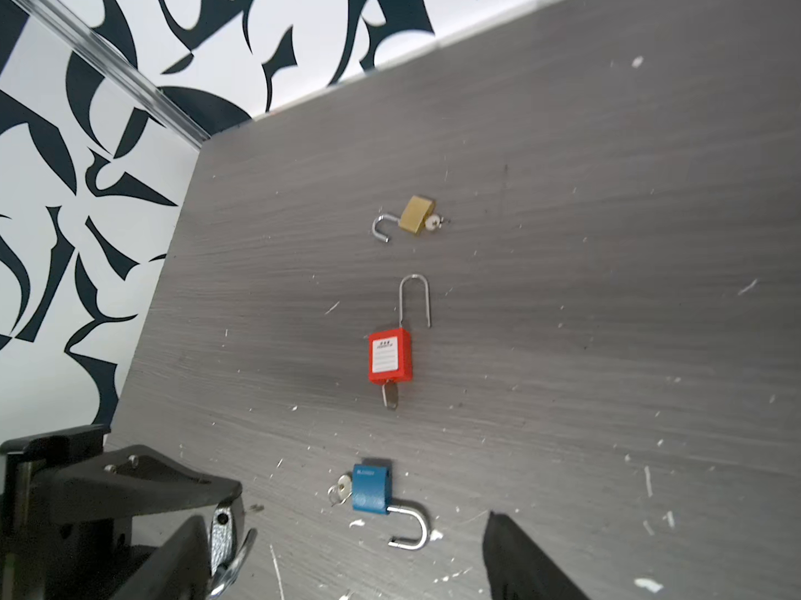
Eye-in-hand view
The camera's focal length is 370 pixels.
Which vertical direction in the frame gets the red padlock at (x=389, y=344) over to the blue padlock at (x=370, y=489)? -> down
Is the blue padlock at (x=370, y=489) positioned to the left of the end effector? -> No.
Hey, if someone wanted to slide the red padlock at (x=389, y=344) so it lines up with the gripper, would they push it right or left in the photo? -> left
